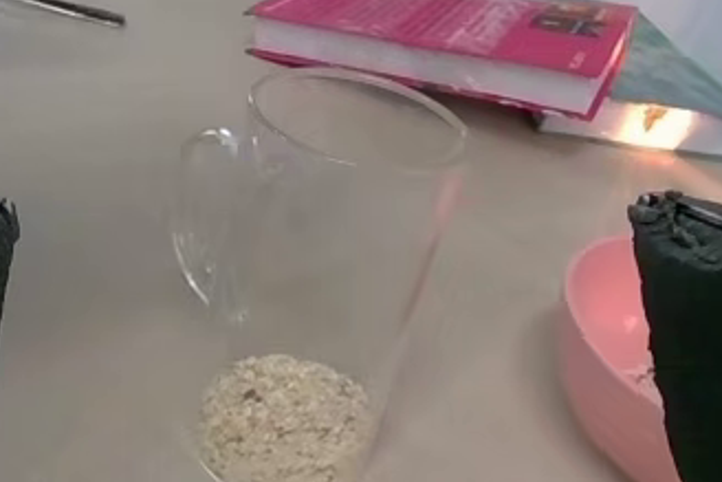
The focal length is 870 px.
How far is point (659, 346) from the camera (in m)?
0.091
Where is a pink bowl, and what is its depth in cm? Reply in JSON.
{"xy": [610, 412], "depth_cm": 28.7}
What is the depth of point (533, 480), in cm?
29.4
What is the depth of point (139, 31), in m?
0.599
